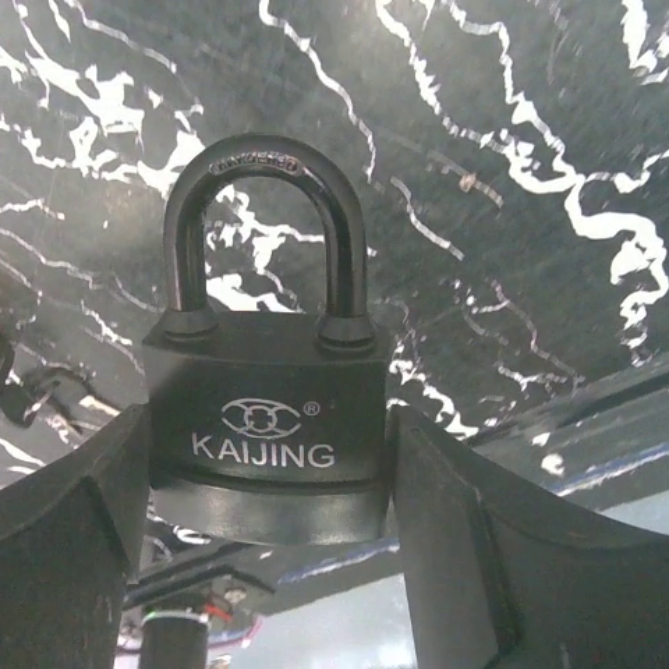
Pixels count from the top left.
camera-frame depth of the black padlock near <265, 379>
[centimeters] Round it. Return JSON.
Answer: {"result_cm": 13}
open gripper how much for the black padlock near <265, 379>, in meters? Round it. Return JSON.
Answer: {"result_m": 0.05}
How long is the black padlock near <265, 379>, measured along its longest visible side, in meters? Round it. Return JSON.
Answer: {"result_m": 0.09}
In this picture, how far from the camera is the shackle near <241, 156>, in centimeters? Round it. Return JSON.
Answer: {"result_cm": 11}
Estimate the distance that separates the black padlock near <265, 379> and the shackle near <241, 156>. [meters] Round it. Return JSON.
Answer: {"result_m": 0.04}
